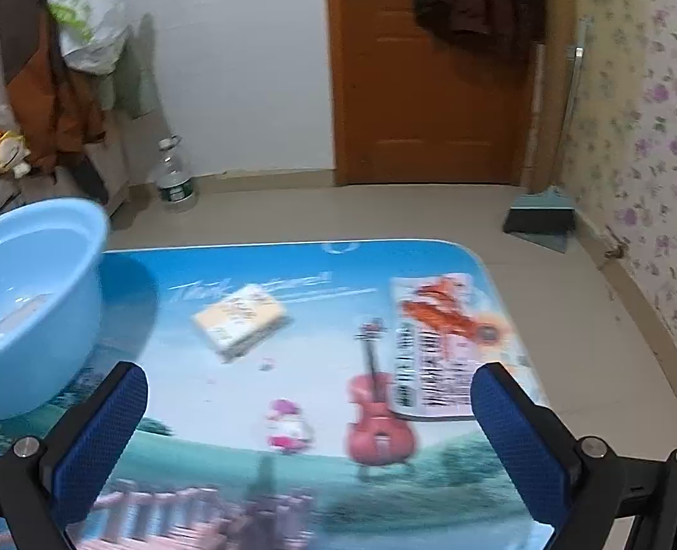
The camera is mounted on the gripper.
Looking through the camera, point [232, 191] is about 1.68 m away.
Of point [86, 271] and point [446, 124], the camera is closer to point [86, 271].
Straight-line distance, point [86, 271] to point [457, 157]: 1.65 m.
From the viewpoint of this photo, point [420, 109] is 1.47 m away.
